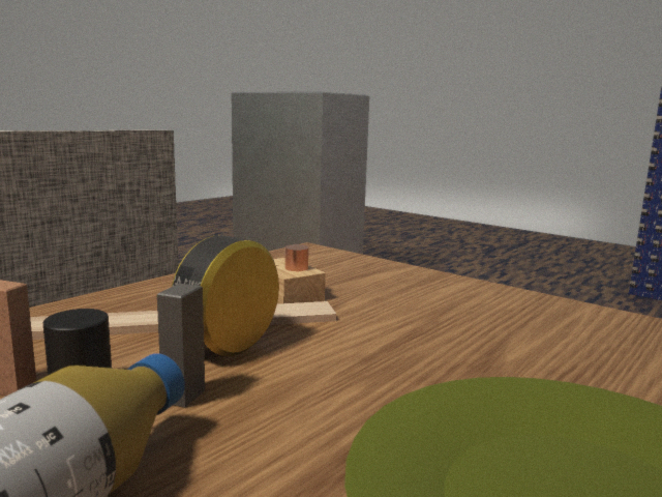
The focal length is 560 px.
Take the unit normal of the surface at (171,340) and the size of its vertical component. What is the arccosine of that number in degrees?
90

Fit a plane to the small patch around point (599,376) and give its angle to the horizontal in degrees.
0

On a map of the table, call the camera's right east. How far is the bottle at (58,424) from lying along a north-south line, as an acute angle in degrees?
21

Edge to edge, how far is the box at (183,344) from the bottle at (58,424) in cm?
2.2

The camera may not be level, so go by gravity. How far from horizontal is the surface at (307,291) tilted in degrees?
90

